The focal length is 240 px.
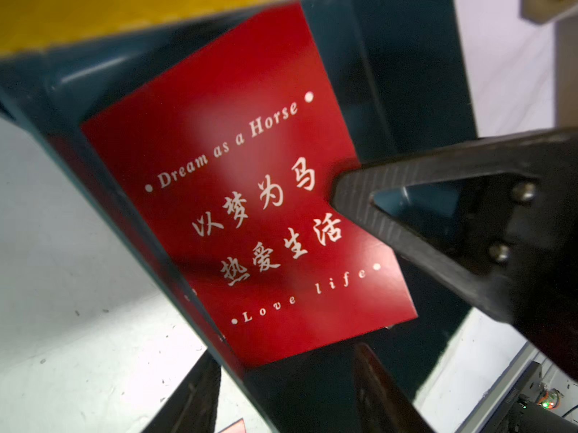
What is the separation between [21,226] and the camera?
0.09 meters

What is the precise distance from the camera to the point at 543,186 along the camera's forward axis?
0.273 feet

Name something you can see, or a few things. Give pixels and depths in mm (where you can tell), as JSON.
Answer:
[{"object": "postcard", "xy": [242, 224], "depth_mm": 108}, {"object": "open drawer", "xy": [404, 75]}]

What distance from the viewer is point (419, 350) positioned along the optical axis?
0.448 ft

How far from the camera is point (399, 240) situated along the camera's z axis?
9.9 centimetres

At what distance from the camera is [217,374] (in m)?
0.09

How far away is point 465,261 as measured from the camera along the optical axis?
0.338 feet

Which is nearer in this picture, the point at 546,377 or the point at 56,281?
the point at 56,281

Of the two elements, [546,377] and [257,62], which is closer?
[257,62]

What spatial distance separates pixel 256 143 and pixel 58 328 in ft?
0.37

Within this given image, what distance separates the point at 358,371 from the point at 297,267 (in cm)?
4.5

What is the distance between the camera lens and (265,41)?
0.09 metres

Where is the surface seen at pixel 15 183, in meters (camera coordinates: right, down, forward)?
(-0.105, -0.012, 0.090)

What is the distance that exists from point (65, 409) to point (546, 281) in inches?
7.75

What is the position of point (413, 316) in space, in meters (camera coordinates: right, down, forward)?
(0.060, 0.046, 0.120)

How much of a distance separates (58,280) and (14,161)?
0.05 meters

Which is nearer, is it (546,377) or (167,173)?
(167,173)

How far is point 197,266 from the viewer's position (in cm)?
11.2
